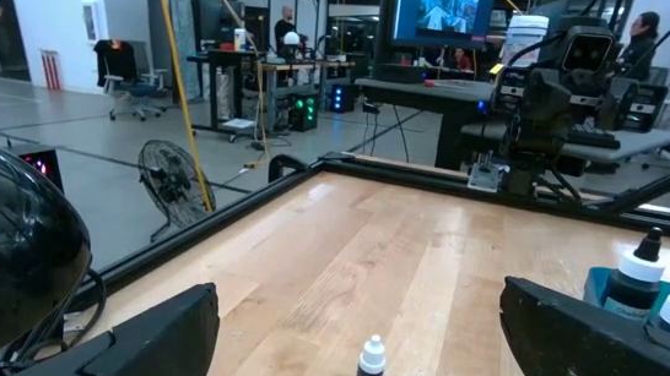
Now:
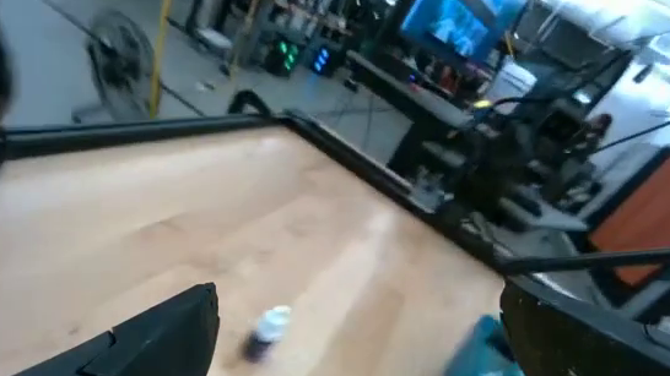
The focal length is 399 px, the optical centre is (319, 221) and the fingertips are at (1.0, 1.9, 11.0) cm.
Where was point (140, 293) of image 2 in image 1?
[246, 369]
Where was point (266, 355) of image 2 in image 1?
out of view
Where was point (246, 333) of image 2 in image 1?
[355, 372]
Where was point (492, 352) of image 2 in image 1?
[615, 304]
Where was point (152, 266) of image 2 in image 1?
[249, 341]
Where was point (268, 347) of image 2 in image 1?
out of view
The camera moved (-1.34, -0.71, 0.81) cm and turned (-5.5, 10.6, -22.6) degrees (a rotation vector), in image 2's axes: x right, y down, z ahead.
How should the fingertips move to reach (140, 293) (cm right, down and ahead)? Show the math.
Match in image 1: (246, 369)
Lens distortion: small, but the parallax is too slight for a reliable depth
Depth by eye ≈ 27.4 cm
Right of the camera = (x - centre x) × depth / focal length = (140 - 319) × 27.4 / 399 = -12.3 cm
Down from the camera = (y - centre y) × depth / focal length = (293 - 221) × 27.4 / 399 = 4.9 cm
Offset = (right, down, depth) - fingertips = (-12.3, 4.9, 27.4) - (1.0, 1.9, 11.0) = (-13.3, 3.0, 16.4) cm
Would the fingertips close on that exact spot? no
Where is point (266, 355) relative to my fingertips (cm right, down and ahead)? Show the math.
Match in image 1: out of view, so can't triangulate
Depth by eye ≈ 28.6 cm
Right of the camera = (x - centre x) × depth / focal length = (266 - 319) × 28.6 / 399 = -3.8 cm
Down from the camera = (y - centre y) × depth / focal length = (355 - 221) × 28.6 / 399 = 9.6 cm
Offset = (right, down, depth) - fingertips = (-3.8, 9.6, 28.6) - (1.0, 1.9, 11.0) = (-4.8, 7.7, 17.6) cm
Would the fingertips close on that exact spot? no
